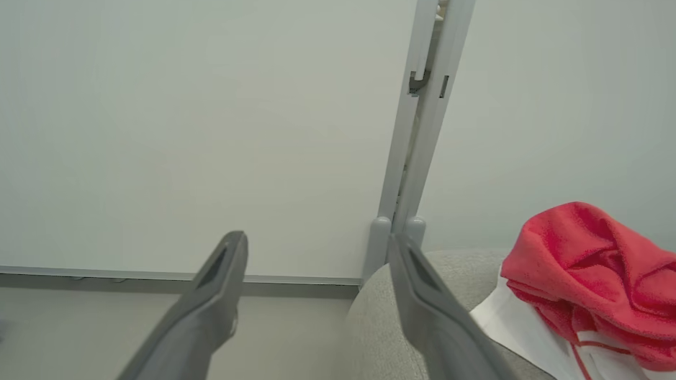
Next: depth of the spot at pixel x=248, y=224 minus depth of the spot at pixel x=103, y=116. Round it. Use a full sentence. With the spot at pixel x=103, y=116 set to zero depth, the spot at pixel x=248, y=224 sits at 12 centimetres.
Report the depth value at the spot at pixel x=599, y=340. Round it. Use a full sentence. Judging by eye, the spot at pixel x=599, y=340 is 26 centimetres from the camera.
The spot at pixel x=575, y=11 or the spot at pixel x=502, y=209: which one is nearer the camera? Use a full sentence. In this photo, of the spot at pixel x=575, y=11 and the spot at pixel x=502, y=209, the one closer to the camera is the spot at pixel x=575, y=11.
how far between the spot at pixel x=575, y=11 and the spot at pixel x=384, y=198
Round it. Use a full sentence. The 3D distance between the spot at pixel x=575, y=11 and the spot at pixel x=384, y=198 comes to 41 centimetres.
